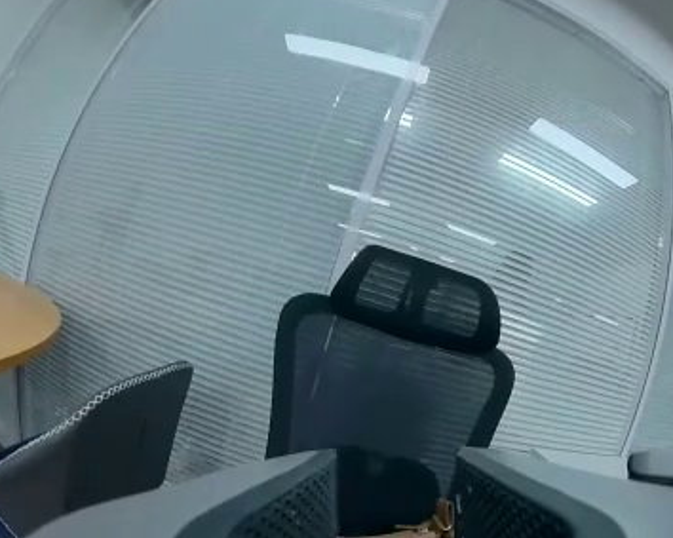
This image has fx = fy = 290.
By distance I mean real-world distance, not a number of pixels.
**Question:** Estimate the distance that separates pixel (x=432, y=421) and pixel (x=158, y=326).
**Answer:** 74 cm

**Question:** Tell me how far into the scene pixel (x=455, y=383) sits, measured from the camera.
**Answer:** 55 cm

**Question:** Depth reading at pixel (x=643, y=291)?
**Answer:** 63 cm

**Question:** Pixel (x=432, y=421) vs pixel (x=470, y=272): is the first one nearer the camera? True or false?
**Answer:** True

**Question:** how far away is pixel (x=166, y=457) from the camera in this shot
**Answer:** 58 cm

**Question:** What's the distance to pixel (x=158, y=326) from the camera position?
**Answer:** 74 cm

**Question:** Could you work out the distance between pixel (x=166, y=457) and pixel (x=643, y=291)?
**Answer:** 152 cm

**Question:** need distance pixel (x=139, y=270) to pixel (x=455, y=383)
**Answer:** 87 cm

